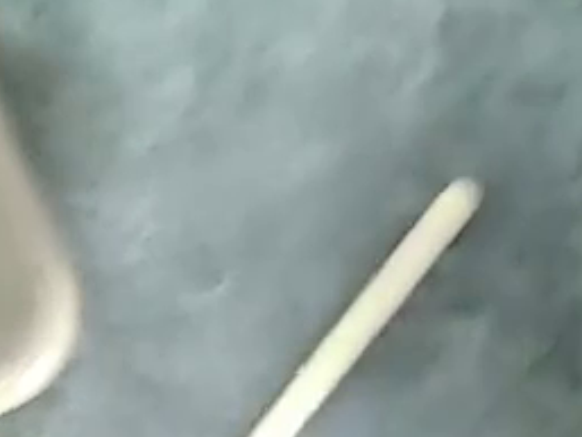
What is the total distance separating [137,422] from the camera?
0.541ft

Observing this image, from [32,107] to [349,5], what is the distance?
5.3 cm

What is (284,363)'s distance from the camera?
0.16 m

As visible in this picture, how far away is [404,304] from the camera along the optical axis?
6.08 inches

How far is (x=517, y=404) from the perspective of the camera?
0.491ft

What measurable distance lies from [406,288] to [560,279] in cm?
2.3

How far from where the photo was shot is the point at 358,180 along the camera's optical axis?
15.7cm

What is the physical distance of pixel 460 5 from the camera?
0.15 m

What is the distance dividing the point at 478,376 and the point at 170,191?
0.06 m

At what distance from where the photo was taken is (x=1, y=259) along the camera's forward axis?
0.16m

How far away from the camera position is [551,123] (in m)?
0.15

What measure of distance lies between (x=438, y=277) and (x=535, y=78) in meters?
0.03

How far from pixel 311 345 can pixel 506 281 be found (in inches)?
1.25

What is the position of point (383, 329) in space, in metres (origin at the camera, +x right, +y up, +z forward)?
(0.014, -0.017, 0.155)

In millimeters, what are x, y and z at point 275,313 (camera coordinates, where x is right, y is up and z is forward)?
(-3, -15, 160)

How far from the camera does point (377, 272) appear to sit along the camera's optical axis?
15.6cm

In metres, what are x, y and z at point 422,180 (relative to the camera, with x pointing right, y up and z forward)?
(0.020, 0.006, 0.154)

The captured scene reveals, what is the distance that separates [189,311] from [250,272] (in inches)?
0.46
